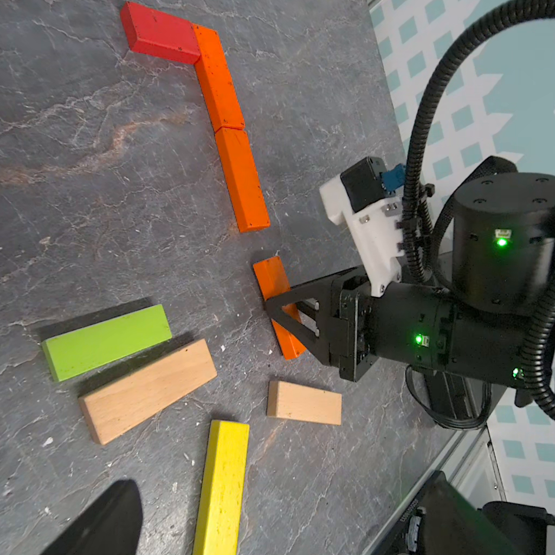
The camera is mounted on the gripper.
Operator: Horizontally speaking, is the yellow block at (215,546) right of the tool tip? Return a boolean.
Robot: false
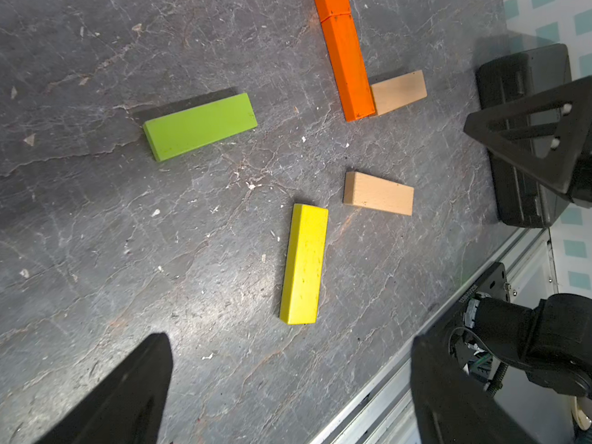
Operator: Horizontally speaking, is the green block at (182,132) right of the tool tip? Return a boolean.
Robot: false
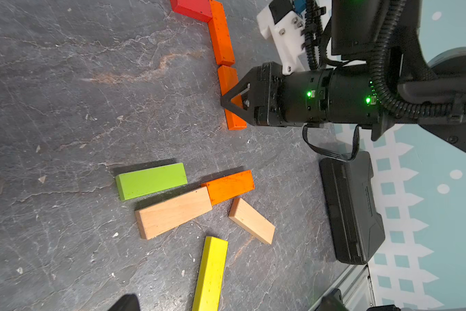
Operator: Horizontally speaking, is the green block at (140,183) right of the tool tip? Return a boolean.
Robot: false
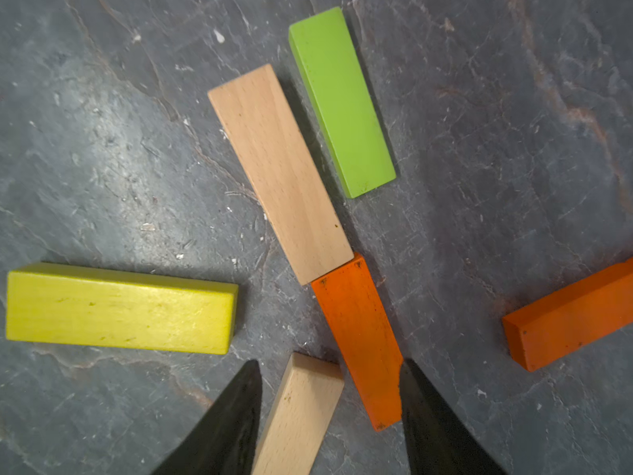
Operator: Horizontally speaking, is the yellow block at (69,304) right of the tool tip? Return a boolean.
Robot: false
